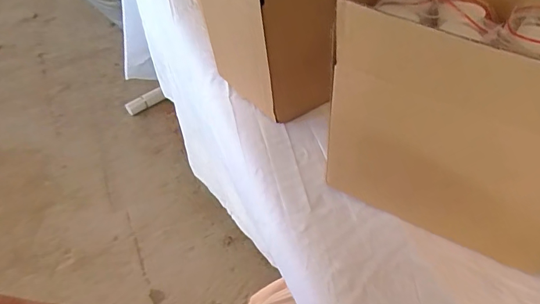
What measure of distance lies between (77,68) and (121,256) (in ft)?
2.775

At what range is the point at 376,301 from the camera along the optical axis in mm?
374

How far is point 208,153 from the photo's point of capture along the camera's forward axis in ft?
3.186

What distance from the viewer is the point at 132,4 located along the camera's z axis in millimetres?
1117

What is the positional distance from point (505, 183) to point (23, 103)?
157.0 centimetres

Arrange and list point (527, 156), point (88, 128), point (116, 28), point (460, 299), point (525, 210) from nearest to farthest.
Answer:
1. point (527, 156)
2. point (525, 210)
3. point (460, 299)
4. point (88, 128)
5. point (116, 28)

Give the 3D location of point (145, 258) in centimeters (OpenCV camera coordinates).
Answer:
(-30.9, 27.4, 113.0)

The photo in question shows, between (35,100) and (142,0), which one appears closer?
(142,0)

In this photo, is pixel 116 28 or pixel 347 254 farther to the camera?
pixel 116 28

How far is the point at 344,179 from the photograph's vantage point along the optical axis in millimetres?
435

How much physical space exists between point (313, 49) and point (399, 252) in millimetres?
235

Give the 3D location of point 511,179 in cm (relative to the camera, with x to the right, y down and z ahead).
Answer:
(19.4, 2.2, 31.9)

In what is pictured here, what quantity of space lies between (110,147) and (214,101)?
0.900 meters

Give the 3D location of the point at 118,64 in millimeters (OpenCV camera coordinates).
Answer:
(-514, -301, 1572)

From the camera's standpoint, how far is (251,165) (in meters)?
0.503

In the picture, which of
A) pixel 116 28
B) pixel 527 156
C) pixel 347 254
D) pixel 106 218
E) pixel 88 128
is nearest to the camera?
pixel 527 156

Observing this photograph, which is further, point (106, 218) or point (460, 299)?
point (106, 218)

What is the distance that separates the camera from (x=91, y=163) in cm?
133.9

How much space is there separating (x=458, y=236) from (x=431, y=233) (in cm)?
2.7

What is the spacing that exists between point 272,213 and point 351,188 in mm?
89

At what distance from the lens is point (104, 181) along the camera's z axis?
1.276 metres

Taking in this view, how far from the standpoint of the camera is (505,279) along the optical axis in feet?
1.205

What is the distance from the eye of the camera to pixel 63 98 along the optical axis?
149.7 centimetres
